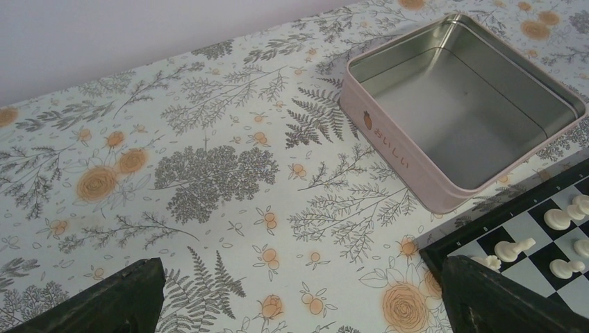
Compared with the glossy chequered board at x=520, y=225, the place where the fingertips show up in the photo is lower.
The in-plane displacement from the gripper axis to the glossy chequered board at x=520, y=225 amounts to 20.6 cm to the right and 9.6 cm down.
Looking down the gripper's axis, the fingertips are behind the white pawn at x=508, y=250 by 13.6 cm.
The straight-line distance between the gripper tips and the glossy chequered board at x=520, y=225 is 27.8 cm.
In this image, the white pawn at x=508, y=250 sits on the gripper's right.
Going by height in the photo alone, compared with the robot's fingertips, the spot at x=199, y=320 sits lower.
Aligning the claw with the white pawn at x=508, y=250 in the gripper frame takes 18.2 cm to the right and 10.6 cm down.
